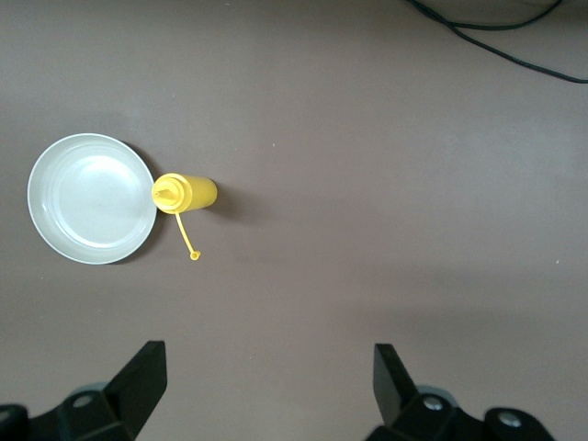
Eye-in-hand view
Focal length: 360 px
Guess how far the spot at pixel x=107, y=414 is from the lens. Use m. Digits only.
0.101
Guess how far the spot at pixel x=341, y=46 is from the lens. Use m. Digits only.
0.529
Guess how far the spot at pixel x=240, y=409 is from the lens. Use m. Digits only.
0.593
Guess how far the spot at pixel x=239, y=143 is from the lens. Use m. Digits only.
0.545
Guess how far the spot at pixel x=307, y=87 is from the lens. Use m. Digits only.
0.535
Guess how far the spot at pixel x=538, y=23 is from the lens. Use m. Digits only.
0.521
